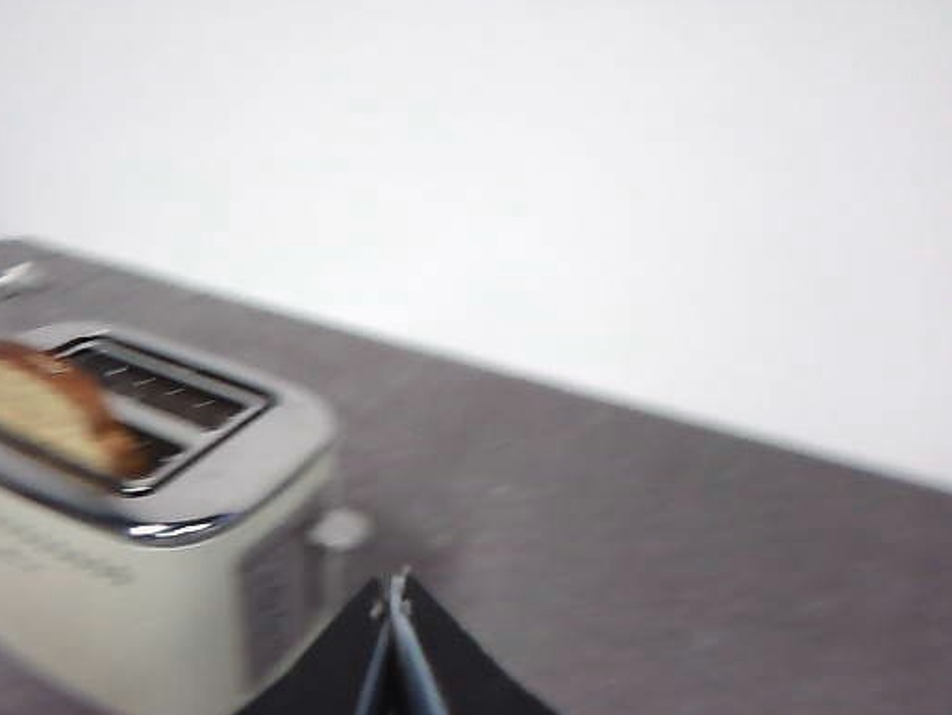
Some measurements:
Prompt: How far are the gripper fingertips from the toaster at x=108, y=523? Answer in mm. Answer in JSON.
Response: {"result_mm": 320}

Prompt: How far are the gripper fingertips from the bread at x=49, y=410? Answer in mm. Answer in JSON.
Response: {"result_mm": 364}

